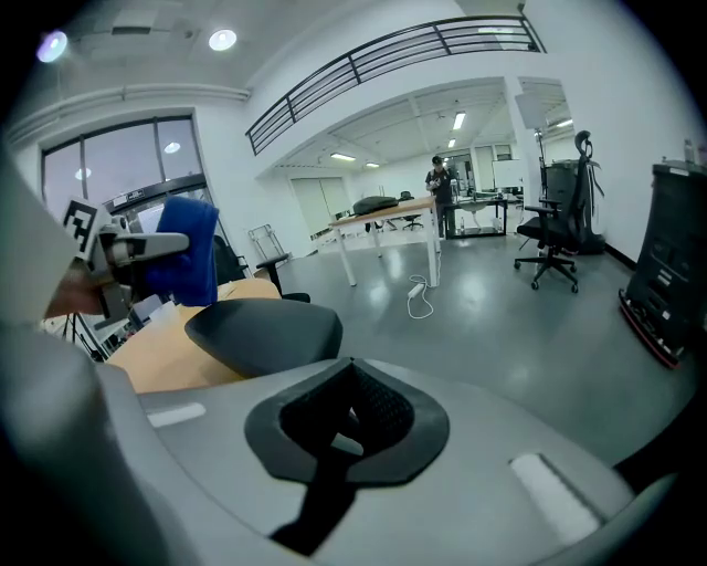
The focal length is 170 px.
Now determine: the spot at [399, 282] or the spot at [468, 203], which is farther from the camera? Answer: Looks like the spot at [468, 203].
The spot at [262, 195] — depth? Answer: Estimated at 12.3 ft.
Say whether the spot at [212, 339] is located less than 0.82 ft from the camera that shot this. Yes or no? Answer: yes
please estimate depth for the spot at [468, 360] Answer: About 2.5 ft from the camera.
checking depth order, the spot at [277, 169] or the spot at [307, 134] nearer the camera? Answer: The nearer one is the spot at [307, 134].
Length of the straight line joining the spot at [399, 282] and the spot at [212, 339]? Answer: About 5.7 ft.
